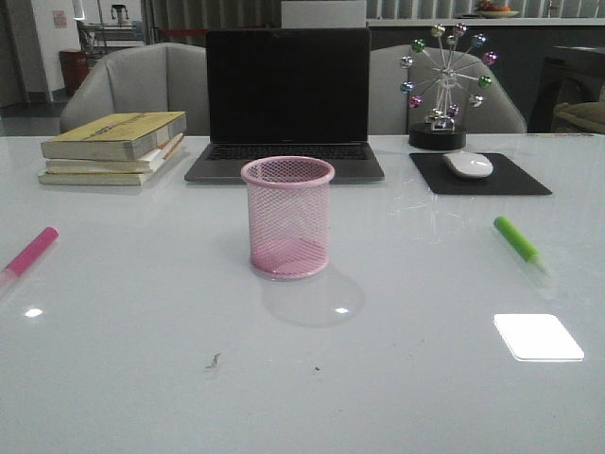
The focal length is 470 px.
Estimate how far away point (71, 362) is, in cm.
34.6
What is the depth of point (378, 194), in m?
0.671
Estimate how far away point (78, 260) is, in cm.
49.3
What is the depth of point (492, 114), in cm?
103.1
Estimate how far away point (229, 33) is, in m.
0.852
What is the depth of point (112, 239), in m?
0.537
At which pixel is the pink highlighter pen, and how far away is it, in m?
(48, 235), 0.511 m
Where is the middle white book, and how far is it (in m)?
(149, 162), 0.706 m
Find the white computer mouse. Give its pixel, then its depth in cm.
(462, 163), 70.6 cm
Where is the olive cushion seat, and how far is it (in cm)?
(590, 115), 156.1 cm
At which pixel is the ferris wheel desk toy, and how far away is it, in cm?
(437, 130), 87.7 cm
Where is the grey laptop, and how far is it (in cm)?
(293, 90), 86.4 cm
